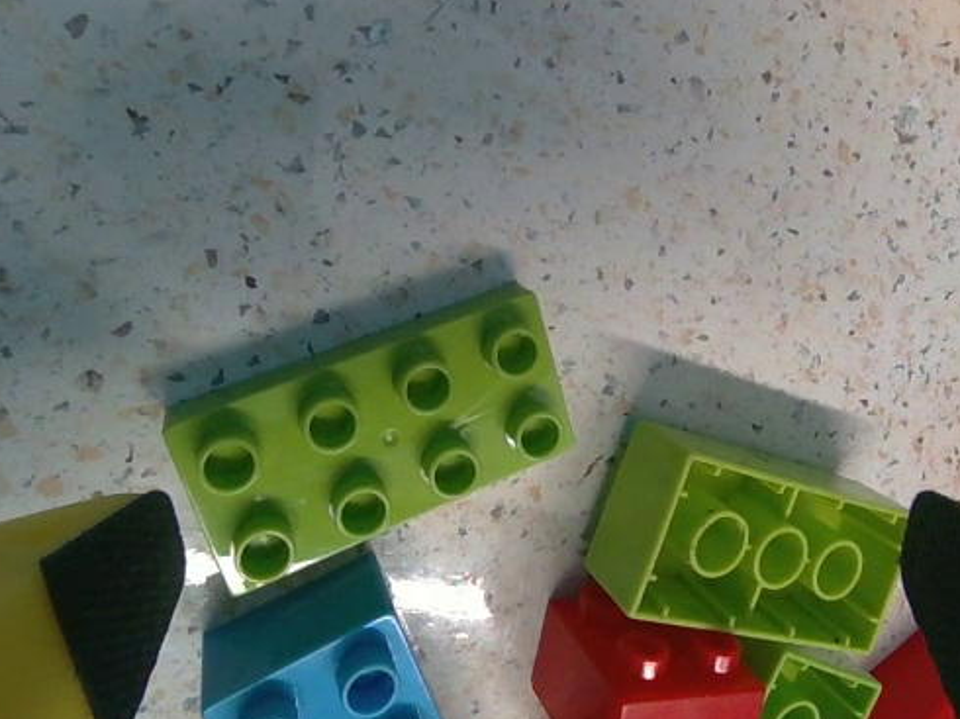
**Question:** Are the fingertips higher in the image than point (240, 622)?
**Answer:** yes

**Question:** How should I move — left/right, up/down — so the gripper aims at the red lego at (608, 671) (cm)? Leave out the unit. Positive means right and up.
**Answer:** [1.2, -5.3]

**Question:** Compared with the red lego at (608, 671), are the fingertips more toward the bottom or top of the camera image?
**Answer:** top

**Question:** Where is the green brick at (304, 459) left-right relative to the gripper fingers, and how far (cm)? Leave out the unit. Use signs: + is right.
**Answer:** -3.8

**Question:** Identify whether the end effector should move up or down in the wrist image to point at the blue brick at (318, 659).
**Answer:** down

